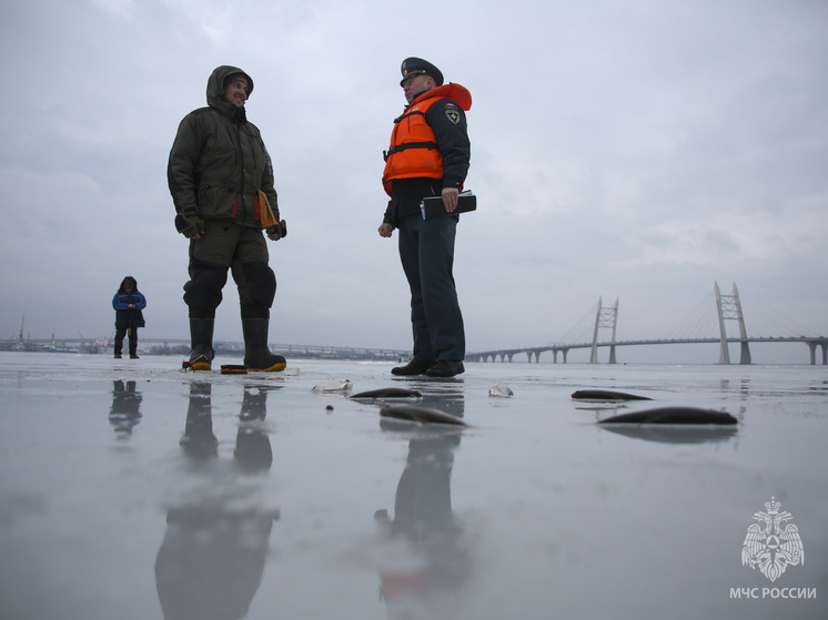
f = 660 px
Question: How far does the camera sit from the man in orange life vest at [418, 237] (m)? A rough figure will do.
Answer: ~3.8 meters

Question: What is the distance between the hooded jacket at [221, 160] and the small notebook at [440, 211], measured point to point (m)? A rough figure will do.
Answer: ~1.4 meters

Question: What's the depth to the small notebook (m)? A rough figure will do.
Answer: ~3.6 meters

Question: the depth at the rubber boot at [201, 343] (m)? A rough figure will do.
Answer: ~3.9 meters

